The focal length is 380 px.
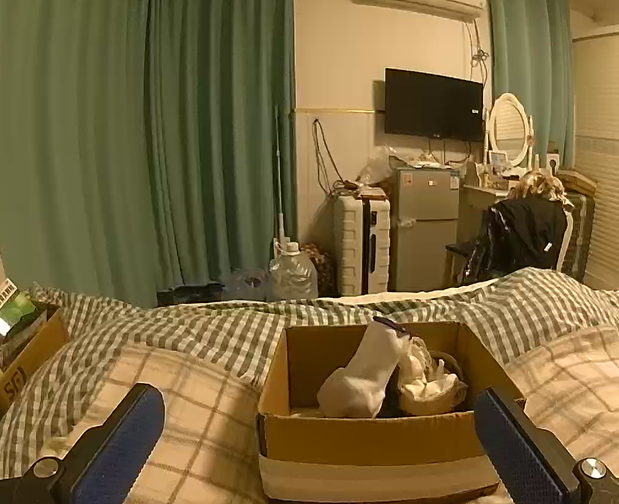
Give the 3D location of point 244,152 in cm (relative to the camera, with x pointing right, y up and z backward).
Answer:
(-41.1, 63.5, -232.7)

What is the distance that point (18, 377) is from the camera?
0.40 m

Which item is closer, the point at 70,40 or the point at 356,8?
the point at 70,40

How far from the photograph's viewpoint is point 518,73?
7.424ft

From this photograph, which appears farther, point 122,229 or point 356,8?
point 356,8

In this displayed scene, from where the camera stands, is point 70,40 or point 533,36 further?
point 533,36

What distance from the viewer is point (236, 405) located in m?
0.38

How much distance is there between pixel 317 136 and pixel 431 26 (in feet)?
3.80

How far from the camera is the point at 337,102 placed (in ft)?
7.47

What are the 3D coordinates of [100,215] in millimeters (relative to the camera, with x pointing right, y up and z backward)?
(-903, 169, -1449)

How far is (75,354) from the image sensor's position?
0.42 metres

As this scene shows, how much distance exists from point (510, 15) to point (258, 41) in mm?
1878

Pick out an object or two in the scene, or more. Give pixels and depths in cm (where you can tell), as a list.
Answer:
- white sock (363, 372): 34.6 cm
- open cardboard box (369, 443): 24.9 cm
- smaller cardboard box (5, 351): 39.5 cm
- water jug (293, 274)
- dark jacket (520, 234): 138.9 cm

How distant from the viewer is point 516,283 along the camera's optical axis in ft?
1.87

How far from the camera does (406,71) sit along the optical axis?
217.8 cm

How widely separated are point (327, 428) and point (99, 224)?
1524 mm

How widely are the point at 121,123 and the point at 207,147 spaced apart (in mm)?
718

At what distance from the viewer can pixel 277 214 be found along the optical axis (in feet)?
8.06
